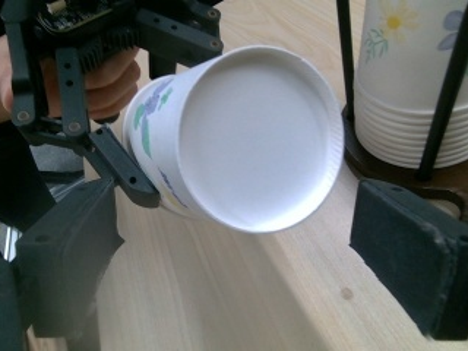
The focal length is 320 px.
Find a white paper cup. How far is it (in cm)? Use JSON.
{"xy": [233, 132], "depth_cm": 8.9}
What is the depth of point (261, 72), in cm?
8.9
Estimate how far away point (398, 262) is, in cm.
7.7
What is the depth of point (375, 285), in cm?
16.8
